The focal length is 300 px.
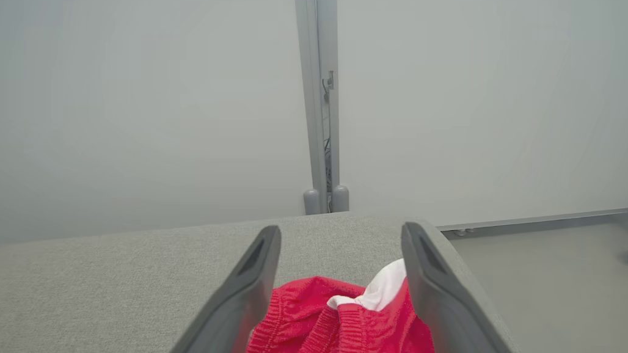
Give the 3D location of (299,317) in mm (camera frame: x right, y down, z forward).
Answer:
(-12, 113, 238)

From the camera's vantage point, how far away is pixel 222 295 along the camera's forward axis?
7.5cm

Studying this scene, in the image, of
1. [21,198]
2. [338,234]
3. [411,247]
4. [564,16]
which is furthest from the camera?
[21,198]

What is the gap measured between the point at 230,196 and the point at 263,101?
23.7 cm

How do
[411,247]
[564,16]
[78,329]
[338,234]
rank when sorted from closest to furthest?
[411,247], [78,329], [338,234], [564,16]

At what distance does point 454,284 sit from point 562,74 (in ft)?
2.283

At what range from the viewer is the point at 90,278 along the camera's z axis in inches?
13.66

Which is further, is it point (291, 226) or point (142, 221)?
point (142, 221)

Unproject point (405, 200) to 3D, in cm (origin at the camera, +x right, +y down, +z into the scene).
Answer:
(22.2, 5.8, 71.8)

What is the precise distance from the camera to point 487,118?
60.0cm

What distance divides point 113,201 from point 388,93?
0.631 metres

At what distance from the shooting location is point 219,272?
0.342 meters

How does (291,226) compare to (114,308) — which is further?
(291,226)

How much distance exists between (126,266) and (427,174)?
587 mm

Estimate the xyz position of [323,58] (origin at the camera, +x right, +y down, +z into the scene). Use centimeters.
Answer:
(1.7, -21.6, 55.1)

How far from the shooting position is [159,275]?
1.124 feet

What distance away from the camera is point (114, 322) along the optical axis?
0.962 ft

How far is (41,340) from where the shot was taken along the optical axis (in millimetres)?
282

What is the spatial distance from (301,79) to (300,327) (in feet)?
1.467

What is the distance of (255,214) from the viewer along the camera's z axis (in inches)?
28.57

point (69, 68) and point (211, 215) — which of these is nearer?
point (69, 68)

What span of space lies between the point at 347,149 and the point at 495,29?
0.353 meters

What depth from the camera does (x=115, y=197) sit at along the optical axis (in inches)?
26.46
